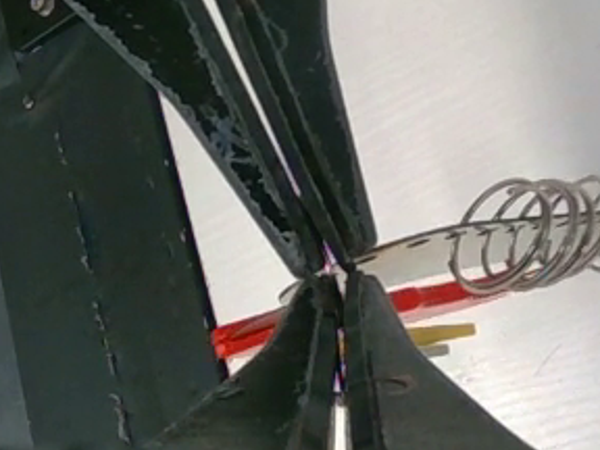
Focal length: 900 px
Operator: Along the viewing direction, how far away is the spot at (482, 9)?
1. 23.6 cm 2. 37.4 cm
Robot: 2
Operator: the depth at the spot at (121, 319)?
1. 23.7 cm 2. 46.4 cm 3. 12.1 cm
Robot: 2
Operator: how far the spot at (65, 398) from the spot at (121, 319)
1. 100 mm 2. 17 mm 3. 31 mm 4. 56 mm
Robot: 4
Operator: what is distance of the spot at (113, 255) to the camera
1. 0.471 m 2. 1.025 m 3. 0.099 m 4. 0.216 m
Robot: 1
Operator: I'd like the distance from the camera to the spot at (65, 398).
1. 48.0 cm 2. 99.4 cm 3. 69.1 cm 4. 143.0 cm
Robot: 1
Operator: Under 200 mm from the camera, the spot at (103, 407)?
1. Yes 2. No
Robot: 2
